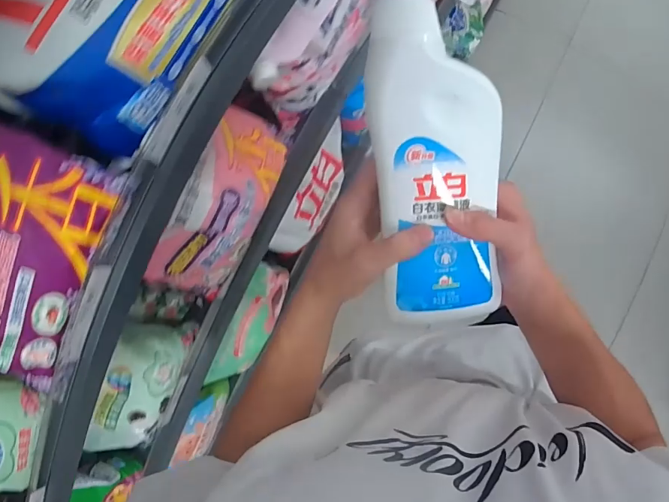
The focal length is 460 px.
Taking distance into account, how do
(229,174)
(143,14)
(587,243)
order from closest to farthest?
1. (143,14)
2. (229,174)
3. (587,243)

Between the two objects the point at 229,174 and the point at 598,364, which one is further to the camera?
the point at 229,174

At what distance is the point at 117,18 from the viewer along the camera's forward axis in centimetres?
29.2

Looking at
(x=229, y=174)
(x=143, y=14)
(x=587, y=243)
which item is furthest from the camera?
(x=587, y=243)

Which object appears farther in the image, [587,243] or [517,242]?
[587,243]

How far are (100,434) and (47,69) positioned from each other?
580 millimetres

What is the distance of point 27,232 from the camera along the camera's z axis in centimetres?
32.3

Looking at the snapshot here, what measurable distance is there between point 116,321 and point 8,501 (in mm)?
244

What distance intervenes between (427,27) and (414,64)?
0.029 m

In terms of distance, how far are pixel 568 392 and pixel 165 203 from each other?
16.91 inches

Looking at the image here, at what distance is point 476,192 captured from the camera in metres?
0.313

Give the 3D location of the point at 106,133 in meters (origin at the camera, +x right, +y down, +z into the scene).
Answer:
(-0.195, -0.103, 0.352)

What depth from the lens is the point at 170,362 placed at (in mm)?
673

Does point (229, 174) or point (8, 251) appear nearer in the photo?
point (8, 251)

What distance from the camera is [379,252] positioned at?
0.321 metres

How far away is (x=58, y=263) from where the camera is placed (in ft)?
1.141

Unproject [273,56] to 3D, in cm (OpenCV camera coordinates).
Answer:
(-7.0, -21.9, 48.4)

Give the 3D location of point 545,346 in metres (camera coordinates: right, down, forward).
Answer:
(0.187, 0.083, 0.373)

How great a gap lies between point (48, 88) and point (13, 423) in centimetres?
31.3

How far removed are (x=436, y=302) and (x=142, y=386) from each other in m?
0.507

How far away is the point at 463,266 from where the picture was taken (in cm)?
33.2

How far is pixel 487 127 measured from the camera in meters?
0.300

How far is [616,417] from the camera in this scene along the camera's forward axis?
0.348 m
